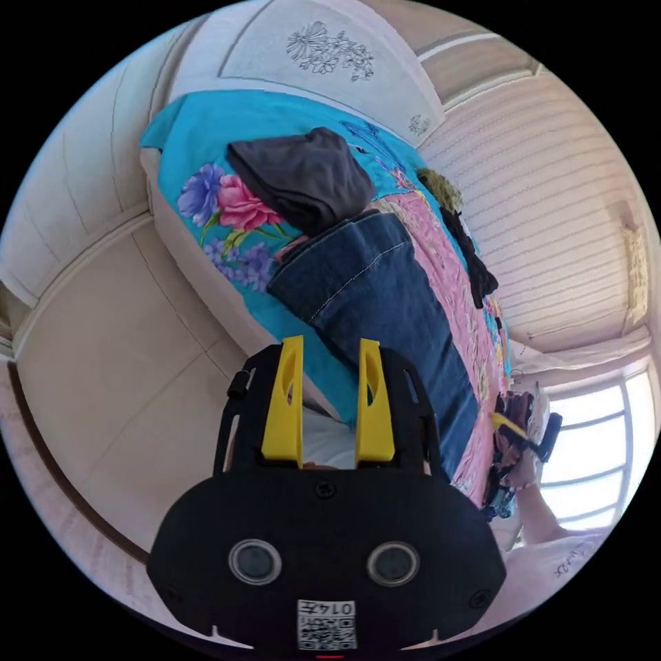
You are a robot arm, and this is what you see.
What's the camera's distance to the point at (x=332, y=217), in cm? 21.1 cm
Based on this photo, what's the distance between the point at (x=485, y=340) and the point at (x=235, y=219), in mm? 979 mm
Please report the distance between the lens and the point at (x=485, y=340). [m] 0.722 m
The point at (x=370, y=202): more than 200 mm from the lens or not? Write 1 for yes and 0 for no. 1
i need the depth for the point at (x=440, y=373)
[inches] 12.3 in
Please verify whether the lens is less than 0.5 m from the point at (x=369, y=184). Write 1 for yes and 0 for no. 1
